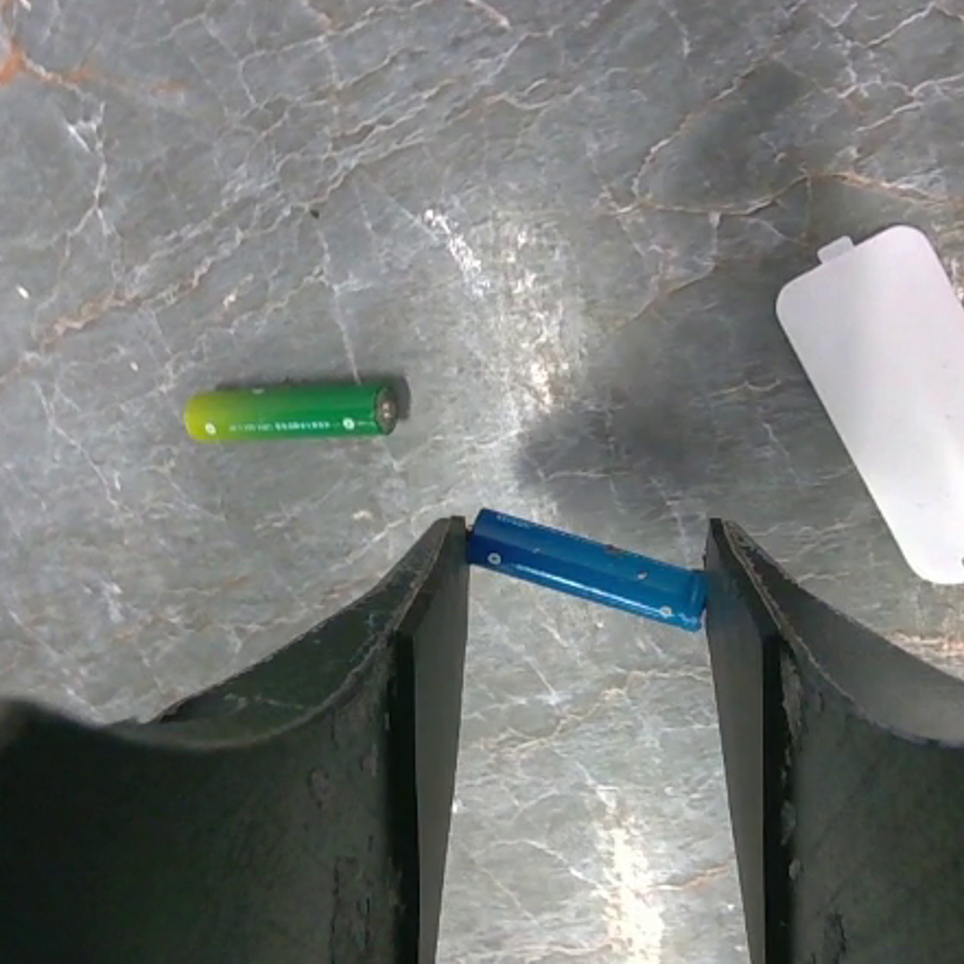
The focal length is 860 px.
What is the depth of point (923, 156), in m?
0.139
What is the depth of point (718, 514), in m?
0.165
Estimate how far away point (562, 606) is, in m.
0.178
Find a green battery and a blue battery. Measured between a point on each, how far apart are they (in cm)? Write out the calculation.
Green battery: pixel (291, 412), depth ≈ 16.6 cm
Blue battery: pixel (525, 549), depth ≈ 14.7 cm
Offset across the image ≈ 5.3 cm
Depth offset = 16.6 - 14.7 = 1.9 cm
Total distance = √(offset across the image² + depth offset²) = √(5.3² + 1.9²) = 5.6 cm
